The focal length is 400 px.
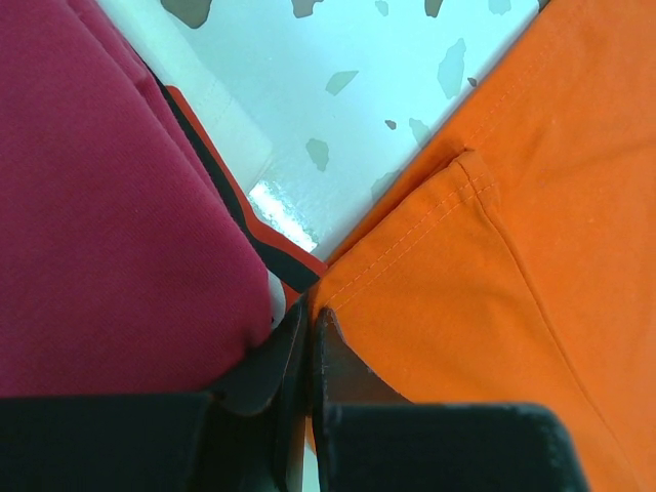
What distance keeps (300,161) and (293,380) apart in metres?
0.082

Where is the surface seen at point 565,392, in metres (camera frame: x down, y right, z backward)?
(0.074, 0.120, -0.206)

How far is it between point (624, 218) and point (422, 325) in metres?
0.134

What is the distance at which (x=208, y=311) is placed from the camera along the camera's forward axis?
0.293ft

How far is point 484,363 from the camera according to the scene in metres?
0.180

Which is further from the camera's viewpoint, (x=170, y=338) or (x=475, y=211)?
(x=475, y=211)

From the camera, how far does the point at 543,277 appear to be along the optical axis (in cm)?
19.1

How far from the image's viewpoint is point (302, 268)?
4.38 inches

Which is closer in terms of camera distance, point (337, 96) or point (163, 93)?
point (163, 93)

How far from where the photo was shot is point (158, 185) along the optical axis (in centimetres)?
8.1

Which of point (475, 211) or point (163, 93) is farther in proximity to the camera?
point (475, 211)

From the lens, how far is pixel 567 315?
201mm

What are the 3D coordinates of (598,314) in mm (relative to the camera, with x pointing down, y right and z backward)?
(35, 141, -212)

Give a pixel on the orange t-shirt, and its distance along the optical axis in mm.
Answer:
(492, 256), 174 mm

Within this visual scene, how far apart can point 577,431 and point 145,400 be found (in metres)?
0.247

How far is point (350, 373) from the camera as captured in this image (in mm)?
86

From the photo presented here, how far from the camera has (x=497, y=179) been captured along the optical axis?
0.563 feet
